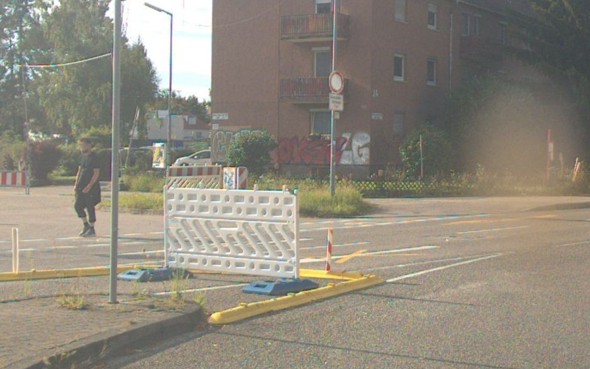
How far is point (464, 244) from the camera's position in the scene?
1831cm

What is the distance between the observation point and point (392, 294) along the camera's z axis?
1160cm

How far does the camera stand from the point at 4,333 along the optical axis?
8.08 metres

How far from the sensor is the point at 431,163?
150ft

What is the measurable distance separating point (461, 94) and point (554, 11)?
23.9ft

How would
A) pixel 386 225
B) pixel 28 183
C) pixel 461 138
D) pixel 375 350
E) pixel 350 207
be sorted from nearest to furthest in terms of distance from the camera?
1. pixel 375 350
2. pixel 386 225
3. pixel 350 207
4. pixel 28 183
5. pixel 461 138

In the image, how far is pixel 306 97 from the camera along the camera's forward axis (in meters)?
48.6

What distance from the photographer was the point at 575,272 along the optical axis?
45.4 feet

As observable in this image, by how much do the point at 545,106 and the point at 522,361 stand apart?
1734 inches

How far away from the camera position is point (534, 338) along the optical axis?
28.8 feet

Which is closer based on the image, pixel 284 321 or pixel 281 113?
pixel 284 321

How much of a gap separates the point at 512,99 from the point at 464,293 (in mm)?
38550

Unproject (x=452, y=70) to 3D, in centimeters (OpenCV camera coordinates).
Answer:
(835, -576, 5467)

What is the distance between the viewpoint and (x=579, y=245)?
18.1 m

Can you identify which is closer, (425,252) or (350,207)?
(425,252)

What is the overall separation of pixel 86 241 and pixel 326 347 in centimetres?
1217

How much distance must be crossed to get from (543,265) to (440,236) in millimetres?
5866

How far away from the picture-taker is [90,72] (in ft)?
237

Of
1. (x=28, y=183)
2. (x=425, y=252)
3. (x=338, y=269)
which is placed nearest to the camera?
(x=338, y=269)

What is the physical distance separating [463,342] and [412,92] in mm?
43278

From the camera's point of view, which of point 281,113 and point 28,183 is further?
point 281,113

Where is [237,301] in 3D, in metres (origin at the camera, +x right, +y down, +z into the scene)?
(-0.58, 1.14, 10.87)

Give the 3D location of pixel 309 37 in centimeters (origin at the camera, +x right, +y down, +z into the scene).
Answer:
(69, -650, 4839)
